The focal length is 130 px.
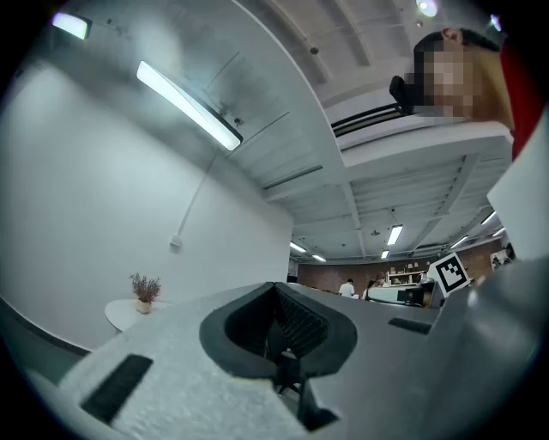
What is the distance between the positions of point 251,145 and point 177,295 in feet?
6.16

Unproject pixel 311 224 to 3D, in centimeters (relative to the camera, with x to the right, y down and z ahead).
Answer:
(93.0, 14.8, 326.0)

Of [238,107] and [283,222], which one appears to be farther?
[283,222]

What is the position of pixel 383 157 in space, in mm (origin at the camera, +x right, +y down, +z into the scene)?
(1183, -676, 1107)

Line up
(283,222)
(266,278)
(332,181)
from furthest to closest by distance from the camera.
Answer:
(283,222) → (266,278) → (332,181)

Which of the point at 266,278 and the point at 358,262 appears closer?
the point at 266,278

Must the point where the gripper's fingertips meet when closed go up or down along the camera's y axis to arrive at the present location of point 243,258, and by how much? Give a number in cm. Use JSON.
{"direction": "down", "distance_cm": 47.4}

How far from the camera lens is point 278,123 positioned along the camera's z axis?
1.22 m

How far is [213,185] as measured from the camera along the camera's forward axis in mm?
1502

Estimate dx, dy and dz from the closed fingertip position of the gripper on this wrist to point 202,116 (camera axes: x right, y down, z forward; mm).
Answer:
(-628, -927, 735)

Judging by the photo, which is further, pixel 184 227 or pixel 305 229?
pixel 305 229

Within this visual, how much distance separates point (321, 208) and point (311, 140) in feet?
5.49

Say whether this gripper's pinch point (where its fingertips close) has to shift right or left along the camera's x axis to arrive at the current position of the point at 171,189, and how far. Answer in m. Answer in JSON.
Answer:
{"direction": "left", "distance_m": 1.072}

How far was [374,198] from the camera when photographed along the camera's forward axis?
2103mm

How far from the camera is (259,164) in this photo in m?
1.81

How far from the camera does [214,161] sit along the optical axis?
1.57 metres

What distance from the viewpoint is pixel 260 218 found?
208.0 cm

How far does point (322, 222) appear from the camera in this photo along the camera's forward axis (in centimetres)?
305.3

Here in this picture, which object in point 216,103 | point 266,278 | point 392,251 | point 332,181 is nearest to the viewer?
point 216,103

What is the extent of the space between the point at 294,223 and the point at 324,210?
914 mm

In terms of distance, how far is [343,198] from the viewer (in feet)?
7.20

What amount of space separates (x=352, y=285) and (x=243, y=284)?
13.786 feet

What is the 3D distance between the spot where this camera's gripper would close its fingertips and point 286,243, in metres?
2.50

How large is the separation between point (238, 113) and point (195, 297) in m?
2.00

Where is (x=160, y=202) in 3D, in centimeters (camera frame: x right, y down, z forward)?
(-110.0, -15.9, 99.7)

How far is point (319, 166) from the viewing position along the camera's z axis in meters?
1.69

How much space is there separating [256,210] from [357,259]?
494.4 centimetres
